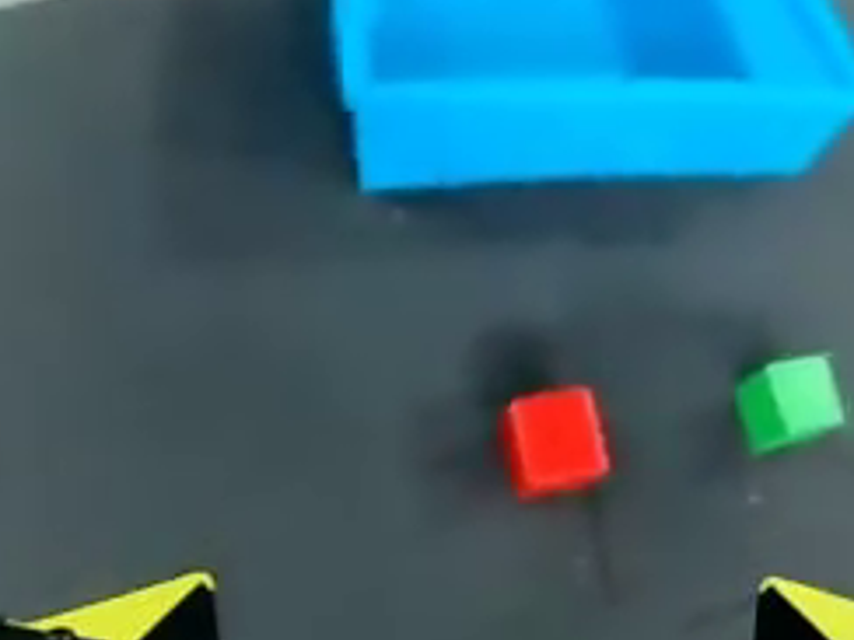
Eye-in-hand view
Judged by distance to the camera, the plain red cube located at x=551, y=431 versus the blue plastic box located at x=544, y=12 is closer.
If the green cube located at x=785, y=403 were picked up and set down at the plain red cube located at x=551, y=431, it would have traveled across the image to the left.
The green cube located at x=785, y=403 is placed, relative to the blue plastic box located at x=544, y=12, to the right in this shot.
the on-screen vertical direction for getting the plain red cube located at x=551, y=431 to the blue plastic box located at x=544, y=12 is up
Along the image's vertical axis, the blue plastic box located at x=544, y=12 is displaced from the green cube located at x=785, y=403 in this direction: up.
